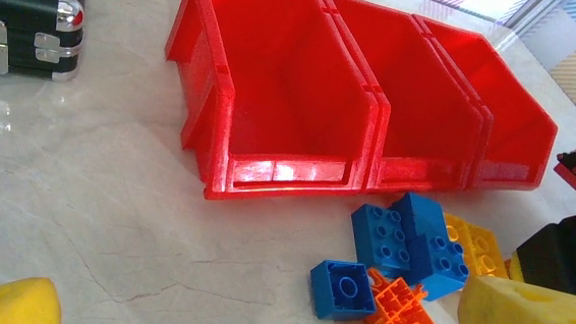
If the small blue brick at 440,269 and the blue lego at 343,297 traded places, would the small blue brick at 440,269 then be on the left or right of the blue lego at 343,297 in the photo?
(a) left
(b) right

(a) left

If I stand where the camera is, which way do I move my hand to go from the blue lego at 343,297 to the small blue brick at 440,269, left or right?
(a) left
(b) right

(b) right

